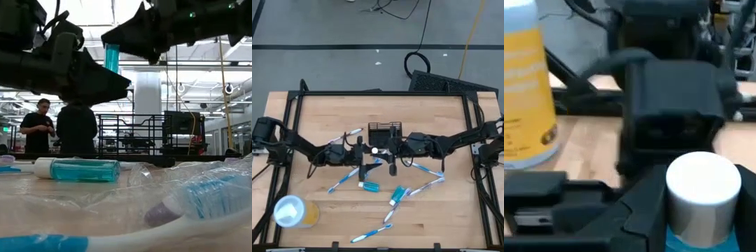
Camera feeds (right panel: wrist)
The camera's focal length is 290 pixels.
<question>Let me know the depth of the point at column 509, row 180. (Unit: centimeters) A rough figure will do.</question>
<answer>Roughly 16 cm from the viewpoint.</answer>
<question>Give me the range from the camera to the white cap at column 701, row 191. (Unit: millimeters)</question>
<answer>I'd estimate 79 mm.</answer>
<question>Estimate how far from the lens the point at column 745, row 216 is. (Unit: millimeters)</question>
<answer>Maybe 79 mm.</answer>
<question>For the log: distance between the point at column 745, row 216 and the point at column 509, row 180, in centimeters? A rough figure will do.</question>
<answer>Around 13 cm.</answer>
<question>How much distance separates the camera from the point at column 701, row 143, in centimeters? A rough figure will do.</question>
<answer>That's 16 cm.</answer>
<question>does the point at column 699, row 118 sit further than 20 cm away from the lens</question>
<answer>no</answer>
